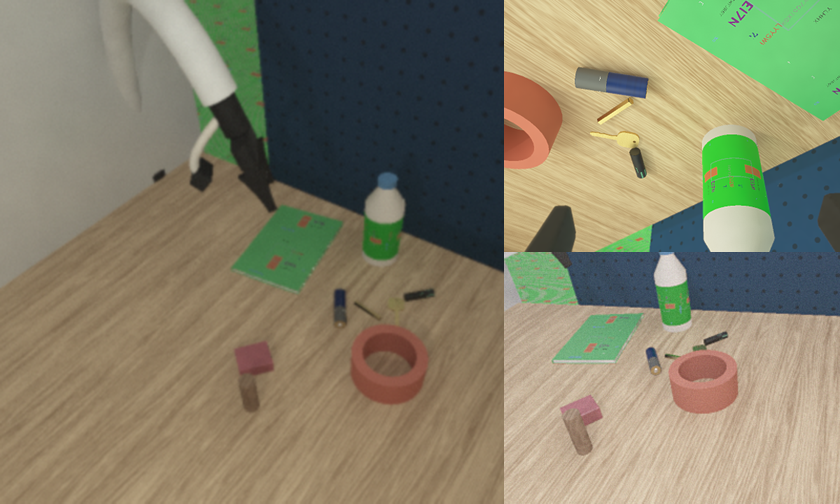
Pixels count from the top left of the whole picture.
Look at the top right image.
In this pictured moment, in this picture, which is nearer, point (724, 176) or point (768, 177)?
point (724, 176)

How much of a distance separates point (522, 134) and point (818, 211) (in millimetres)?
561

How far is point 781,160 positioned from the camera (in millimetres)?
388

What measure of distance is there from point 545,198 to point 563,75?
27.3 centimetres

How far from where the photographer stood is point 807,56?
0.267 m

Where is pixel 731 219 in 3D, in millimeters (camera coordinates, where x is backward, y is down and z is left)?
(-266, 83, -53)

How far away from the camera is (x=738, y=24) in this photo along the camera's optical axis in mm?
249

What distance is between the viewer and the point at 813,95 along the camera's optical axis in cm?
29.8

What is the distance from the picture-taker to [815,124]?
1.110 feet

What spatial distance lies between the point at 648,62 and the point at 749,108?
0.121m

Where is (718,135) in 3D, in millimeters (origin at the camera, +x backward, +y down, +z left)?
(-340, 11, -52)

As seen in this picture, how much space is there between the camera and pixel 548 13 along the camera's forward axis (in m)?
0.259

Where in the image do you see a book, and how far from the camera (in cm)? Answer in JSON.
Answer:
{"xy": [793, 45], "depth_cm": 26.0}

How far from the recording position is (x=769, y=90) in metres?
0.308

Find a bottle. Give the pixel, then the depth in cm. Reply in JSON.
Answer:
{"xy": [734, 193], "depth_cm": 28.4}

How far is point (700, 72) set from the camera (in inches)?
11.66

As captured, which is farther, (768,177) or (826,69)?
(768,177)

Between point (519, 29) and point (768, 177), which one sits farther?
point (768, 177)

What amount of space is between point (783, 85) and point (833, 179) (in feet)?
1.391

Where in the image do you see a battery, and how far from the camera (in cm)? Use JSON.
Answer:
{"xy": [611, 83], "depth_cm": 28.8}

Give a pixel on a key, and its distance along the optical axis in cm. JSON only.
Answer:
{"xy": [621, 138], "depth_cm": 36.9}
